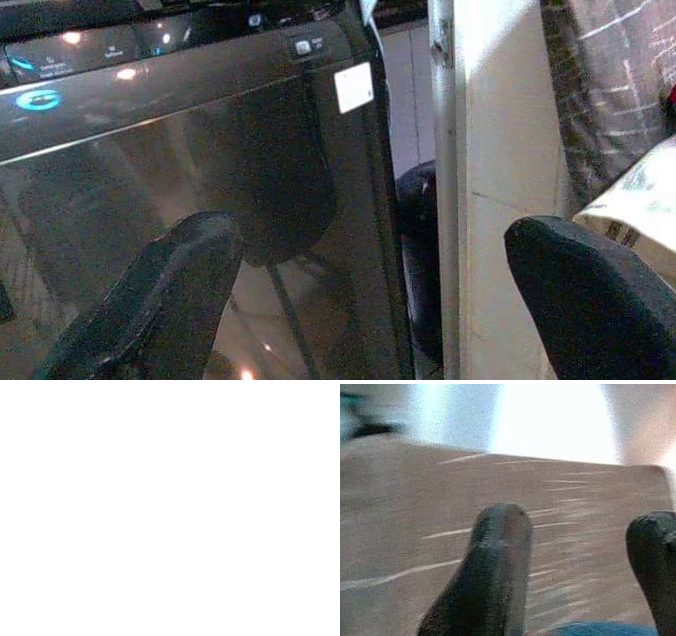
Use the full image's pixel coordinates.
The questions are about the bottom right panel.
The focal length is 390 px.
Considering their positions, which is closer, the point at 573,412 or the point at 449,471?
the point at 449,471

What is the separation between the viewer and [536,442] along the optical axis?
36.8 cm

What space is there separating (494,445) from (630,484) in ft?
0.530

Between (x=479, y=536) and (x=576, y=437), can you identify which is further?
(x=576, y=437)

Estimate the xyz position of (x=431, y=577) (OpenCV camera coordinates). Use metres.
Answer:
(-0.047, 0.042, 0.247)

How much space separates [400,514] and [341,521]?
0.102 feet

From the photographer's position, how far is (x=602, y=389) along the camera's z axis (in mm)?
389

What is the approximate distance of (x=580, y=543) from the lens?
12.98 inches

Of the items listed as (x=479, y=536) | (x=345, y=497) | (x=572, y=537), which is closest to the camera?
(x=479, y=536)

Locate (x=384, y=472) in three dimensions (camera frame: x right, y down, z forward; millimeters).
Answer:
(-71, -22, 233)

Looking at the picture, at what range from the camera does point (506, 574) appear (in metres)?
0.069

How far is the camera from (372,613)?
0.225m

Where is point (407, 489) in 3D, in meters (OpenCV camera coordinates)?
(-0.060, -0.013, 0.240)

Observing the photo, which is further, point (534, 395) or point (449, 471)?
point (534, 395)

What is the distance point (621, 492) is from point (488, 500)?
0.553ft

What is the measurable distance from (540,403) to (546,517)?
0.379 feet

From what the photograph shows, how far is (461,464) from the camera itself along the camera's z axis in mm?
272

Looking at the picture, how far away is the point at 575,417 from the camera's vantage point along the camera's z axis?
382 millimetres

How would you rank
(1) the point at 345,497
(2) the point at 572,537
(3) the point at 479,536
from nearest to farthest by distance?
1. (3) the point at 479,536
2. (1) the point at 345,497
3. (2) the point at 572,537

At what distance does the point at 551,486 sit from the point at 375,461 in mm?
143

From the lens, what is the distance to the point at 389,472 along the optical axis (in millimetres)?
236

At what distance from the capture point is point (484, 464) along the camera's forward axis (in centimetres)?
28.4

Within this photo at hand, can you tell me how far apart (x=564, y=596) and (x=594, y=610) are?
1.72 inches
